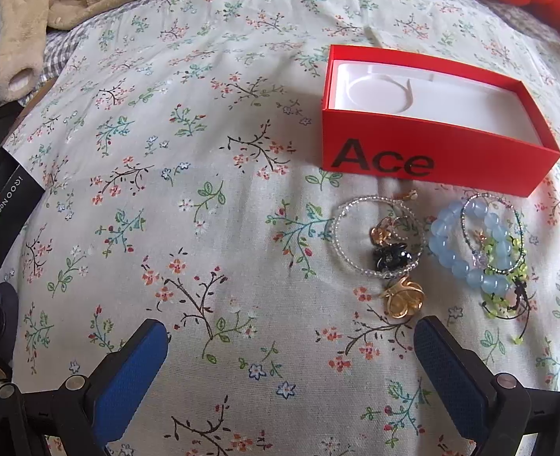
Okay, pixel x=210, y=217 versus pixel x=116, y=35: which one's closer to the camera? Answer in a sentence.
In the depth comparison of pixel x=210, y=217 and pixel x=116, y=35, the closer one is pixel x=210, y=217.

Along the viewing direction, how far away is pixel x=391, y=257? Roughly is fine. Answer in a sentence.
Pixel x=391, y=257 sits 17 cm from the camera.

farther from camera: pixel x=385, y=119 or pixel x=351, y=193? Answer in a sentence.
Of pixel x=385, y=119 and pixel x=351, y=193, the more distant from the viewpoint is pixel x=351, y=193.

Range to pixel x=346, y=288? Roughly is fine. Answer in a sentence.
The picture puts pixel x=346, y=288 at a depth of 17 cm.

how far away is pixel x=486, y=43 from the camera in this shot
Roughly is fine. Answer in a sentence.
In camera coordinates, pixel x=486, y=43 has a depth of 31 cm.

In three-dimensional space, how far apart are pixel x=116, y=35 and pixel x=385, y=119? Roughly is fine. Answer in a sentence.
Going straight from pixel x=116, y=35 to pixel x=385, y=119 covers 56 cm.

How much distance lies between pixel x=210, y=217 and pixel x=486, y=43, point to point? Roughly is fine. Answer in a sentence.
As the crow flies, pixel x=210, y=217 to pixel x=486, y=43 is 51 cm.

